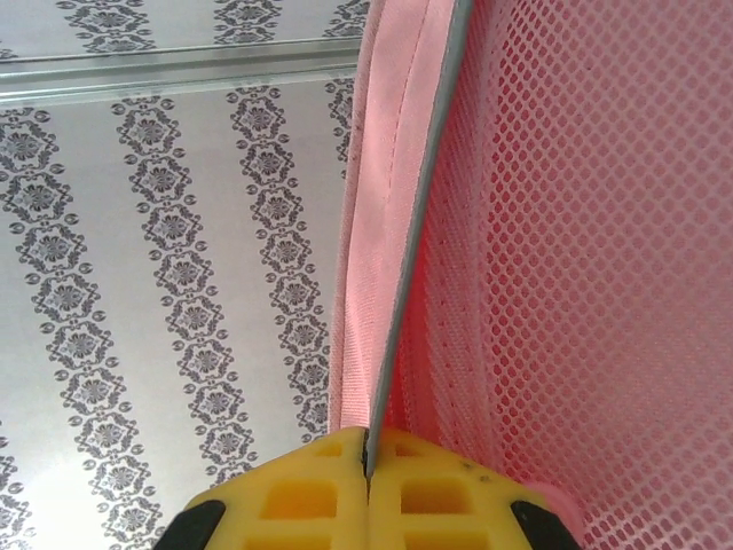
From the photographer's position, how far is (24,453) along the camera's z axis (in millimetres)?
535

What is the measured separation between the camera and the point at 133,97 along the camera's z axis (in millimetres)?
539

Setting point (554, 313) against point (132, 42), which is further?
point (132, 42)

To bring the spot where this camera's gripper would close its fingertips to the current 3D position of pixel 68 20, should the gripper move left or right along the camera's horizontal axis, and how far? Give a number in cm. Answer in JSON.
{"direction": "left", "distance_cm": 28.1}

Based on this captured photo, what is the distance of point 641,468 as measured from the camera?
0.079m

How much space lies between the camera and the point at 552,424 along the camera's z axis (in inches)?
3.53

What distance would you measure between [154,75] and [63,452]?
472mm

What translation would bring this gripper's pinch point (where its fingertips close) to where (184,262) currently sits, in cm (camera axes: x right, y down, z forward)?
(-23.4, -5.7, 48.4)

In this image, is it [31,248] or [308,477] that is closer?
[308,477]

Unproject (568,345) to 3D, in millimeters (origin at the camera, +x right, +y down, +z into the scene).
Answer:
(40, 13, 88)

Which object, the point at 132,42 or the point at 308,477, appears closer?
the point at 308,477

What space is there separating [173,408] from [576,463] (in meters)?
0.597

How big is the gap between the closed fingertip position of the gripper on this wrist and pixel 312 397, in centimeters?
57.8

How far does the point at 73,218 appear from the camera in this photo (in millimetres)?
531

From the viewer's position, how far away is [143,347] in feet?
1.869

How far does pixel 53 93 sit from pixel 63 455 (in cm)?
43.0

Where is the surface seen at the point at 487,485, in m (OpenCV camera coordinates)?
(0.018, 0.031, 0.067)

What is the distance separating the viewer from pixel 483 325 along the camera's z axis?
0.328ft

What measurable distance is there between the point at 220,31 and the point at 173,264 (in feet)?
0.920

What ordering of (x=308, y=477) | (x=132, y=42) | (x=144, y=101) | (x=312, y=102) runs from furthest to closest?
(x=312, y=102), (x=144, y=101), (x=132, y=42), (x=308, y=477)

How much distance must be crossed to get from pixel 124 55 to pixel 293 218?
0.269m

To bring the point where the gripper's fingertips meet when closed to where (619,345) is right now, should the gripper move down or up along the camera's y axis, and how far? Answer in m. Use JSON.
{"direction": "up", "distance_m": 0.023}

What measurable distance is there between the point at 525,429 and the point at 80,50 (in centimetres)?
58.5

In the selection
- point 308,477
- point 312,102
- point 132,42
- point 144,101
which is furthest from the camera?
point 312,102

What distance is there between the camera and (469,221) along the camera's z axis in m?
0.102

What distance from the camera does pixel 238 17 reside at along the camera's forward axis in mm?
476

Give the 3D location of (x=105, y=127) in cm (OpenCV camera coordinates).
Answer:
(-31.1, -18.2, 53.2)
